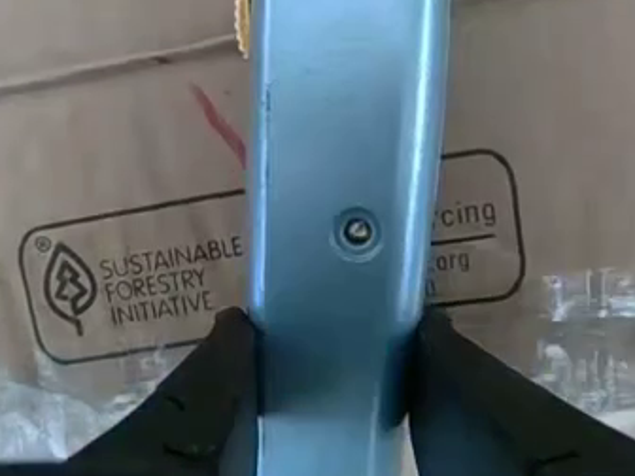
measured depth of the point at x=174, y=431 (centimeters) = 6.3
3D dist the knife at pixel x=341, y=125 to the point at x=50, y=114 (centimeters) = 5.8
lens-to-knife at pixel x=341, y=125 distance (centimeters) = 8.7
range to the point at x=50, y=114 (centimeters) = 11.1
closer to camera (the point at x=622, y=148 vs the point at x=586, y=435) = point at x=586, y=435
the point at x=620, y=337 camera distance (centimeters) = 11.6
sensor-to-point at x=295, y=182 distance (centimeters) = 8.9
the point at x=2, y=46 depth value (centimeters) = 10.8
